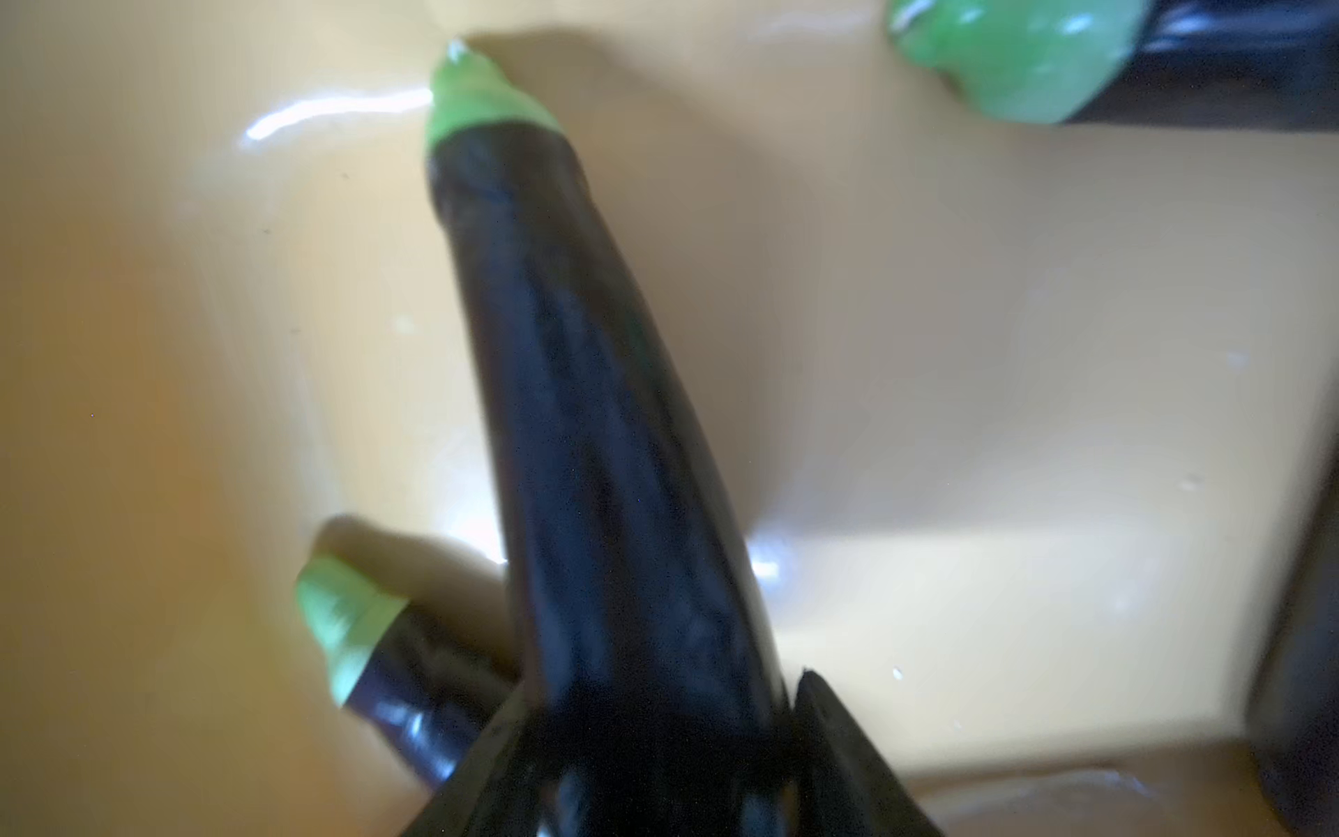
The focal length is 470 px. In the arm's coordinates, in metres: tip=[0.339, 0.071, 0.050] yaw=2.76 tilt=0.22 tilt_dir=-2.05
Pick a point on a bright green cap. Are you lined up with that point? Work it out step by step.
Bright green cap: at (351, 612)
Where the gripper would land: (662, 597)
Gap right in the picture ~ -0.076 m
Gap up in the picture ~ 0.004 m
Picture right, in the arm's axes = (cos(yaw), sin(yaw)) = (cos(2.76), sin(2.76)) = (-0.928, 0.372)
Picture up, in the arm's axes = (-sin(yaw), cos(yaw)) = (-0.372, -0.928)
Move = gap right * picture right + gap up * picture up = -0.076 * (-0.928, 0.372) + 0.004 * (-0.372, -0.928) = (0.069, -0.032) m
New position = tip + move = (0.339, 0.071) + (0.069, -0.032) = (0.408, 0.039) m
Length of the move = sqrt(0.069**2 + (-0.032)**2) = 0.076 m
Lined up (within 0.02 m)? 0.076 >= 0.02, so no
